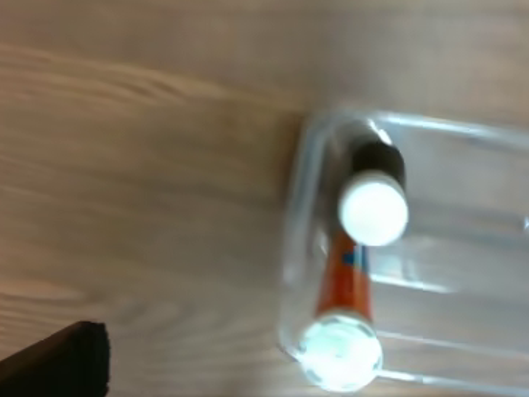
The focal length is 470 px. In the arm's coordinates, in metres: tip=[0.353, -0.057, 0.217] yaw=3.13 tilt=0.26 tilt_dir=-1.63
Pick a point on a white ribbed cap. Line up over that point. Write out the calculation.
White ribbed cap: at (374, 202)
Where the gripper would land: (325, 167)
Gap right in the picture ~ 0.020 m
Gap up in the picture ~ 0.004 m
Picture right, in the arm's axes = (cos(yaw), sin(yaw)) = (cos(3.13), sin(3.13)) = (-1.000, 0.012)
Picture up, in the arm's axes = (-sin(yaw), cos(yaw)) = (-0.012, -1.000)
Move = gap right * picture right + gap up * picture up = 0.020 * (-1.000, 0.012) + 0.004 * (-0.012, -1.000) = (-0.020, -0.004) m
New position = tip + move = (0.353, -0.057) + (-0.020, -0.004) = (0.333, -0.061) m
Distance to move = sqrt((-0.020)**2 + (-0.004)**2) = 0.02040 m
Lined up before the move (within 0.02 m)? 0.02040 >= 0.02, so no
